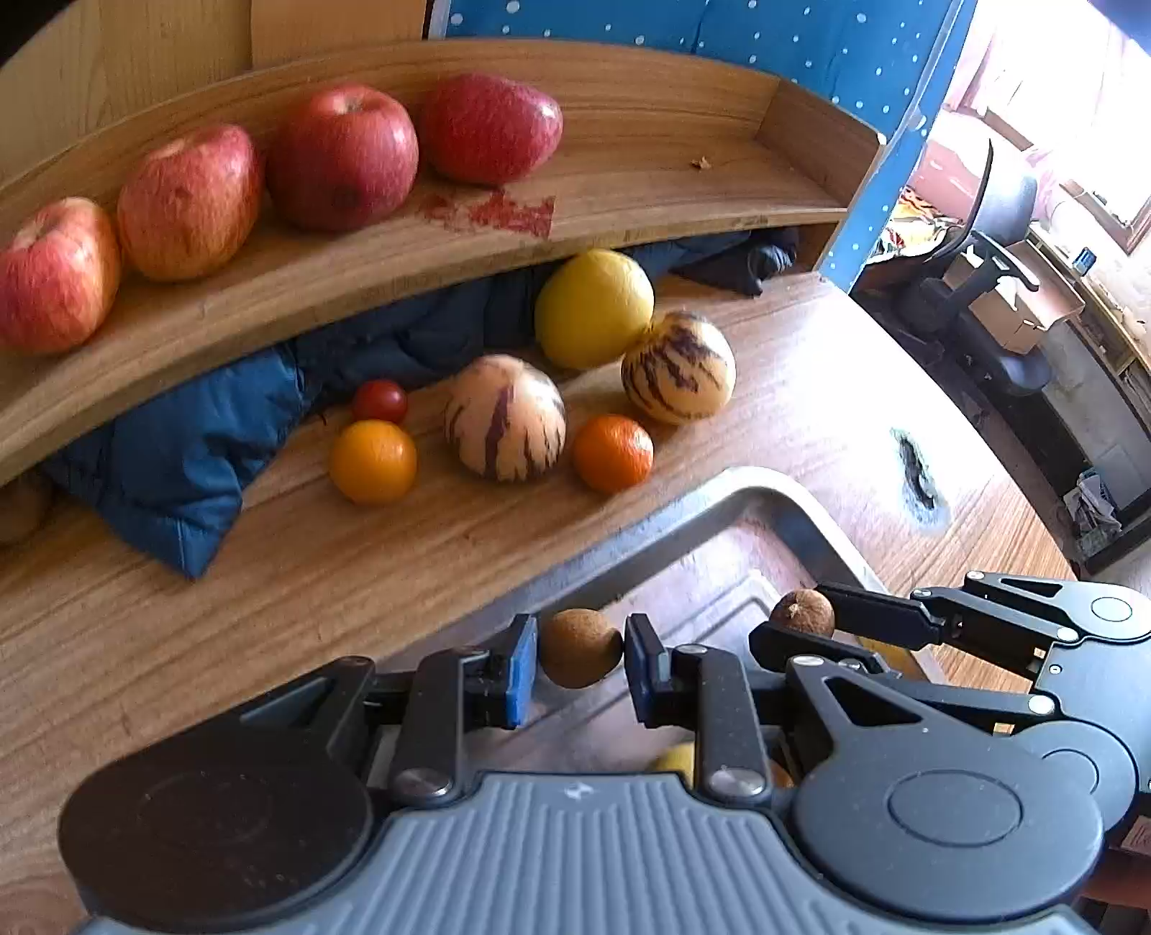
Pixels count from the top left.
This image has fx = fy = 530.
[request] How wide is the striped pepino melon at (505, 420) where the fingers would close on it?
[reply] Close to 4.7 cm.
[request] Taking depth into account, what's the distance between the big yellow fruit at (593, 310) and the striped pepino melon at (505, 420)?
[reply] ~7.6 cm
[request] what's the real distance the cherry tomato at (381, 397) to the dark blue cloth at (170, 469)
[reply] It's about 9.5 cm.
